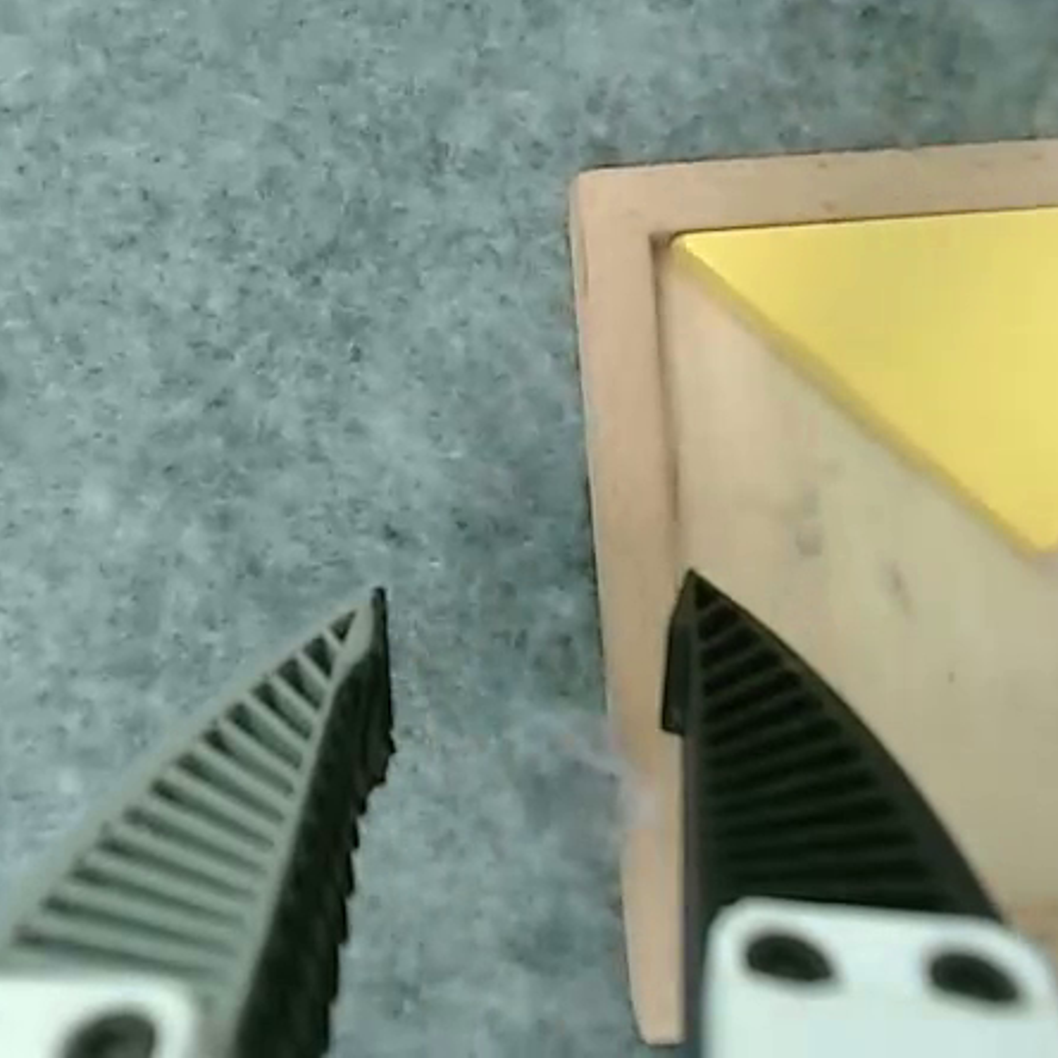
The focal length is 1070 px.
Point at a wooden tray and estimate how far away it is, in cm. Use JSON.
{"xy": [1009, 670], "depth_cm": 15.8}
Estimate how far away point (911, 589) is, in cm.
15.8
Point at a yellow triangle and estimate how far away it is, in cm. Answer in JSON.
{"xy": [1013, 344], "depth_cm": 15.3}
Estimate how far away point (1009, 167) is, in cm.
15.5
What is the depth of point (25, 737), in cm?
15.7
